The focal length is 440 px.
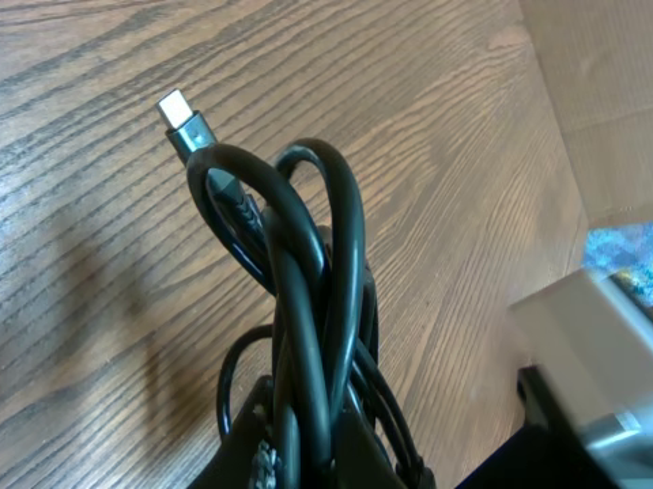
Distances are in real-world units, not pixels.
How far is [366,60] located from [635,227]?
78.4 cm

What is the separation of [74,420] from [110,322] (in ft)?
0.128

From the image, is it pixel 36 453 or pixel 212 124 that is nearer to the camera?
pixel 36 453

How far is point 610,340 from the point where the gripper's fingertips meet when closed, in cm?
7.2

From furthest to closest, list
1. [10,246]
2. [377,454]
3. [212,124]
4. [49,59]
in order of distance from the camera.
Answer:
1. [212,124]
2. [49,59]
3. [10,246]
4. [377,454]

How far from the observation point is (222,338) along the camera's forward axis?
0.724 ft

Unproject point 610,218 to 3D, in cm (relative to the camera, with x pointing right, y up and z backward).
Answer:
(56.0, 5.2, -89.0)

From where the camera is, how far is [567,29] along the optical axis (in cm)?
76.9

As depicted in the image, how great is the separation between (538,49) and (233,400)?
0.840 meters

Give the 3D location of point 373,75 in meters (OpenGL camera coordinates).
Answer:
(0.039, 0.142, -0.373)

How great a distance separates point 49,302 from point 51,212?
1.39 inches

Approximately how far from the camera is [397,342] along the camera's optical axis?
1.105ft

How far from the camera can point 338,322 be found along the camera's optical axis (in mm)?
82

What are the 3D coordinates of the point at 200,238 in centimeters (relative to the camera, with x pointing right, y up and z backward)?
(-6.3, 0.3, -22.0)

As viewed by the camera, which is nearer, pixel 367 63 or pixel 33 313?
pixel 33 313

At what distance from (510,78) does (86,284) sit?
0.675 m

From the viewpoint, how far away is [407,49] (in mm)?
427

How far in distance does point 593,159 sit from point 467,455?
688 millimetres

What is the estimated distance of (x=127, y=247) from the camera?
0.191 m

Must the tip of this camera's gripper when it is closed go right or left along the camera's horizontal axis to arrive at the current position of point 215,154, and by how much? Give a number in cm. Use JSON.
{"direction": "left", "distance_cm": 2.0}

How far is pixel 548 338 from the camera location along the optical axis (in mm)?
113

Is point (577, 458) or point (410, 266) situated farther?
point (410, 266)

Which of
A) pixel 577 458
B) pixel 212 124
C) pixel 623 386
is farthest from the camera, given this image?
pixel 212 124

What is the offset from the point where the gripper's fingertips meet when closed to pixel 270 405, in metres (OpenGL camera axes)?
(-0.006, 0.005, 0.017)

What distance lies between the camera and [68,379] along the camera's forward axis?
16.5 centimetres

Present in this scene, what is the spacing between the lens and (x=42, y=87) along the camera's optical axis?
175mm

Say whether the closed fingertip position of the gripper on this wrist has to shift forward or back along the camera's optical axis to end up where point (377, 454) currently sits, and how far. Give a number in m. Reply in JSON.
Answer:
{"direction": "back", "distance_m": 0.032}
